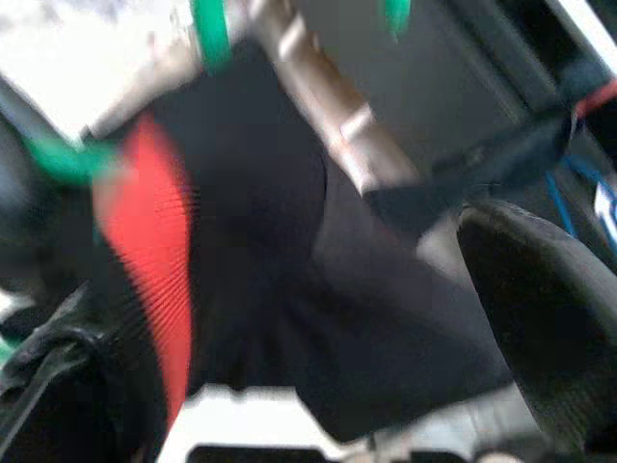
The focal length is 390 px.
* **the spot at (151,382) camera depth (cm):** 6.5
* **lens-to-spot at (69,54) distance (cm):** 89.5
* **camera distance the spot at (16,175) minus the spot at (159,316) (cm):** 3.2
* **spatial distance the spot at (159,316) to the spot at (16,175) (cm):** 6.6
* **sensor-to-spot at (109,336) distance (cm):** 5.9
* **distance camera to the spot at (574,401) (cm):** 6.5
* **the spot at (34,239) z distance from camera (cm):** 10.5
